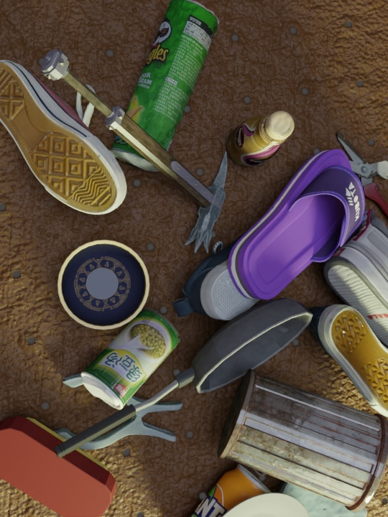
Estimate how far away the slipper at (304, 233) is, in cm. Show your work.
Opposite edges: (349, 162), (238, 290)
Actual size parallel to the image plane ≈ 22.1 cm
Apparent size = √((349 − 238)² + (290 − 162)²) = 169 px
Focal length ≈ 660 px
Depth = focal length × actual size ÷ apparent size = 660 × 22.1 ÷ 169 = 86.3 cm
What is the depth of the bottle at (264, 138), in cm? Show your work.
Opposite edges: (229, 157), (291, 115)
Actual size parallel to the image plane ≈ 9.7 cm
Apparent size = √((291 − 229)² + (157 − 115)²) = 75 px
Depth = focal length × actual size ÷ apparent size = 660 × 9.7 ÷ 75 = 85.4 cm
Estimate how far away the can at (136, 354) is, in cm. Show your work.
Opposite edges: (168, 320), (95, 396)
Actual size parallel to the image plane ≈ 13.6 cm
Apparent size = √((168 − 95)² + (396 − 320)²) = 105 px
Depth = focal length × actual size ÷ apparent size = 660 × 13.6 ÷ 105 = 85.5 cm
